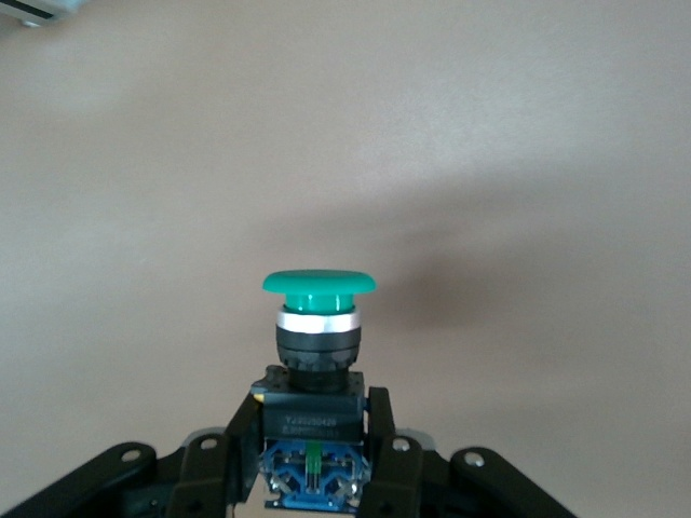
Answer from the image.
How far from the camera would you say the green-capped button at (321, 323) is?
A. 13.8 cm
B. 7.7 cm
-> A
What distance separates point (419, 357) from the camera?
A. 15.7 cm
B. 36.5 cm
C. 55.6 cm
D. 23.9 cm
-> B
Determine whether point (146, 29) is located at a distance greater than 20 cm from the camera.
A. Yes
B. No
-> A
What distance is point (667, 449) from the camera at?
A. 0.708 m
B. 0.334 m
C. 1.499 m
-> B
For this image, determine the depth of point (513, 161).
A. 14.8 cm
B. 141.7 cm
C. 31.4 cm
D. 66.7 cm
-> C
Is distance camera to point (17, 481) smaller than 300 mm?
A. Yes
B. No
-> B
